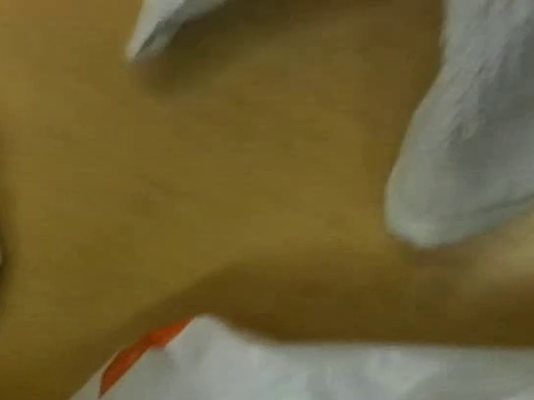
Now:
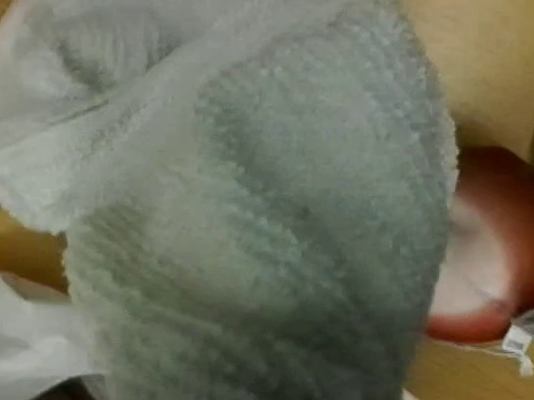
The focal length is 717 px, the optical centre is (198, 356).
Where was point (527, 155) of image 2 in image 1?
out of view
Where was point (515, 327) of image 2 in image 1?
out of view
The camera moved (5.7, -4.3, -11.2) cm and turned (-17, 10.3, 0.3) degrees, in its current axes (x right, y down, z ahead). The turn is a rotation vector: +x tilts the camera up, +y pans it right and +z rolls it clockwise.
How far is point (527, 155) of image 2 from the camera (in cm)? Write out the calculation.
In image 1: out of view, so can't triangulate
Estimated depth ≈ 31.4 cm
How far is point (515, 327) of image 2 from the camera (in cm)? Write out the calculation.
In image 1: out of view, so can't triangulate
Estimated depth ≈ 27.7 cm
